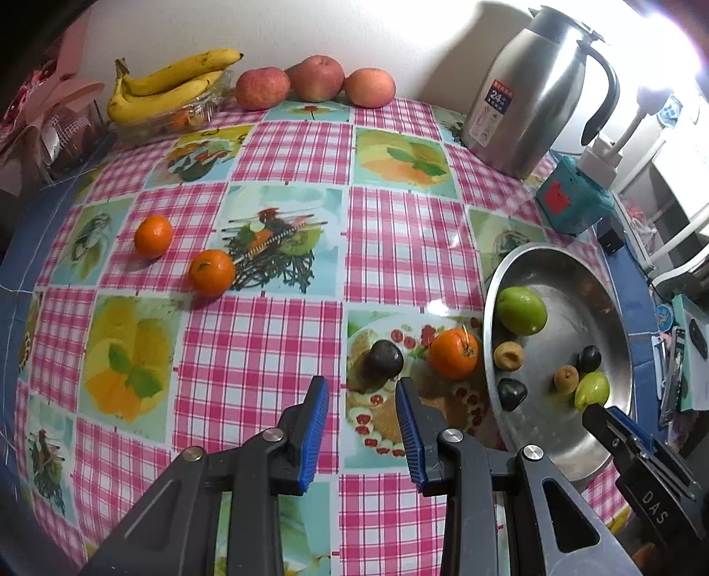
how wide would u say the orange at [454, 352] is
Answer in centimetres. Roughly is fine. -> Roughly 4 cm.
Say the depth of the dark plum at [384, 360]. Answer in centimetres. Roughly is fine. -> That's 17 cm.
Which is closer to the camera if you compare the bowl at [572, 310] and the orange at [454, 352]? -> The nearer one is the orange.
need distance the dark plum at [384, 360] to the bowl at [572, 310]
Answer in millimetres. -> ~233 mm
